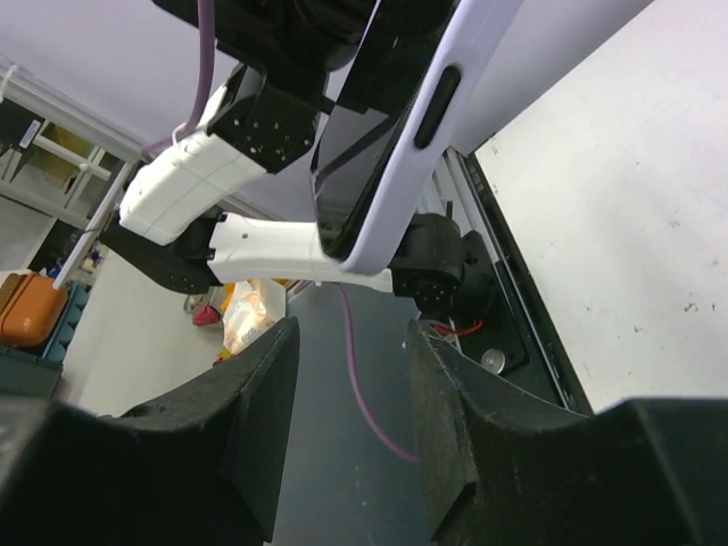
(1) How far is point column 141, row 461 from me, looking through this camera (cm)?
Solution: About 4.7 cm
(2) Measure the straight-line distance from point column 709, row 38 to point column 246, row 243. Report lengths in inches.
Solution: About 20.4 in
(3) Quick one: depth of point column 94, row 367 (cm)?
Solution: About 220.7 cm
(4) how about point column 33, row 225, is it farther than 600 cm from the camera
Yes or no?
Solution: No
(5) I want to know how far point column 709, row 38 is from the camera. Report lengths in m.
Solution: About 0.454 m
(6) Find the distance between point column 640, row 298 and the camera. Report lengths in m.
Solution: About 0.396 m
